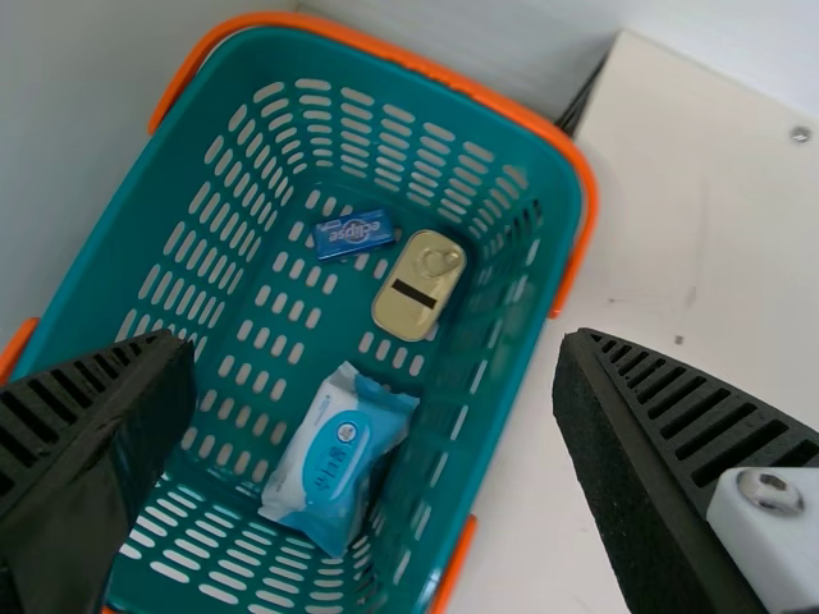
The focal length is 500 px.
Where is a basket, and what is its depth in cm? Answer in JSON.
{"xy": [493, 441], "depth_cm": 28.0}
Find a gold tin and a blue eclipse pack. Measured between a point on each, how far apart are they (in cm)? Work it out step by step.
Gold tin: at (421, 285), depth ≈ 45.4 cm
Blue eclipse pack: at (352, 234), depth ≈ 48.2 cm
Difference in the image plane ≈ 8.3 cm
Depth difference = 48.2 − 45.4 = 2.8 cm
Straight-line distance = √(difference in the image plane² + depth difference²) = √(8.3² + 2.8²) = 8.8 cm
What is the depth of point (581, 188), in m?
0.323
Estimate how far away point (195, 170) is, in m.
0.334
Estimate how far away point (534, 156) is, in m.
0.351
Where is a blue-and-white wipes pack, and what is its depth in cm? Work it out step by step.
Pixel: (335, 462)
Opposite edges: (299, 530), (378, 383)
Size in pixels = √((378 − 299)² + (530 − 383)²) = 167 px
True size ≈ 14.0 cm
Distance = focal length × true size / size in pixels = 500 × 14.0 / 167 = 41.9 cm
